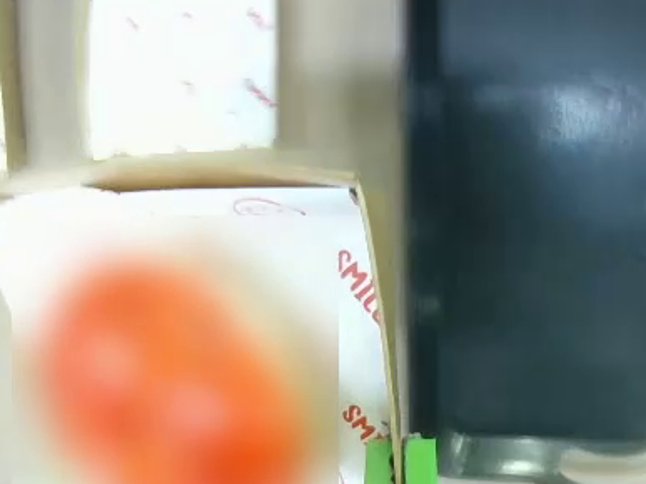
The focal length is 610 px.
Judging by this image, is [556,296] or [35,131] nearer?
[556,296]

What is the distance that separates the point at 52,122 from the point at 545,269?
344 millimetres

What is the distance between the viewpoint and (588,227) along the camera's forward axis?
0.33 m

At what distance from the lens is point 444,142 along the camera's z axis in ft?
1.10

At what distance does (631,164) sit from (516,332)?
4.91 inches

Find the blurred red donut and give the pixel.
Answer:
(171,401)

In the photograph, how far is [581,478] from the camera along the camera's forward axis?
1.172 ft

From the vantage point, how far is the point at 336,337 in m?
0.14

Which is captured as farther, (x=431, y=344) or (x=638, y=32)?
(x=431, y=344)

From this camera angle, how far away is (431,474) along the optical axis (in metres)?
0.12

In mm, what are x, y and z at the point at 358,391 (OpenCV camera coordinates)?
(8, 35, 140)

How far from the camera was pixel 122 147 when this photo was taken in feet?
1.27

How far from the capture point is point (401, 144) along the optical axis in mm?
347

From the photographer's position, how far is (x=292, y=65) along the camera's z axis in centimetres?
34.9

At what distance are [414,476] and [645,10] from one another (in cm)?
29.1

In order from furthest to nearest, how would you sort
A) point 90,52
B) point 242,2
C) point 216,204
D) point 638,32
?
point 90,52
point 242,2
point 638,32
point 216,204

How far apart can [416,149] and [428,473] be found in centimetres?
22.7

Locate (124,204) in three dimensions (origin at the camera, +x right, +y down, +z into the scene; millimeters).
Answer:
(-47, -10, 140)
